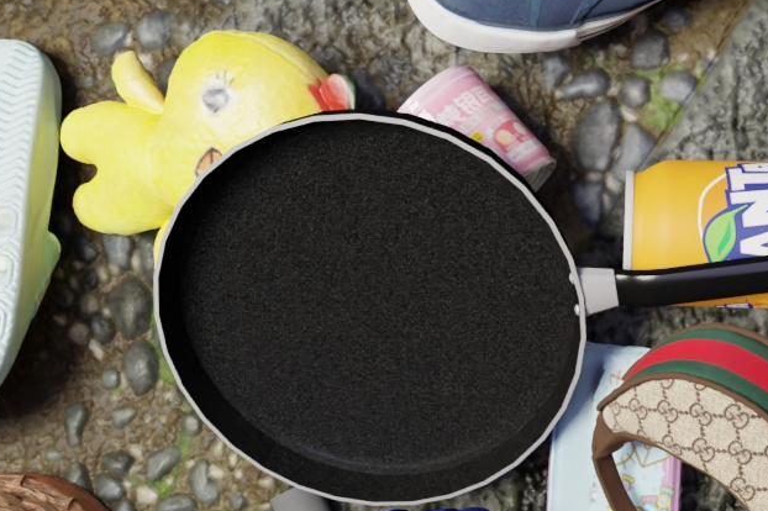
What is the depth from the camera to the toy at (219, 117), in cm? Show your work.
Edges: (73, 212), (314, 59)
True span across the view ≈ 16.1 cm
Span in pixels = √((314 - 73)² + (212 - 59)²) = 285 px
Focal length ≈ 1130 px
Distance = focal length × true span / span in pixels = 1130 × 16.1 / 285 = 63.8 cm
